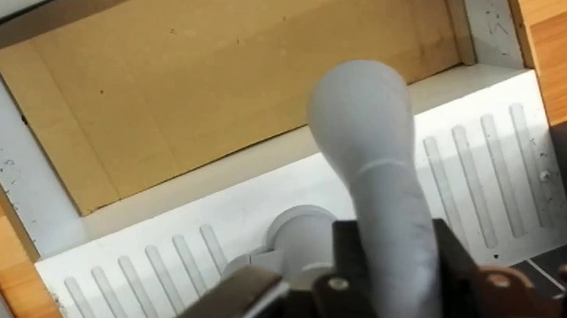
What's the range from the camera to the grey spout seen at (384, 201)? Approx. 0.153 meters
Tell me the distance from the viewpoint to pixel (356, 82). Approx. 0.191 meters
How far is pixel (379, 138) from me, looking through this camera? Approx. 0.171 meters
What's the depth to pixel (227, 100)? Approx. 0.429 meters
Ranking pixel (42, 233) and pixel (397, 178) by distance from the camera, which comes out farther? Pixel (42, 233)
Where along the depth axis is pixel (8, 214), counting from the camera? Approx. 0.349 meters
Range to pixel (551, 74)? Approx. 0.338 meters
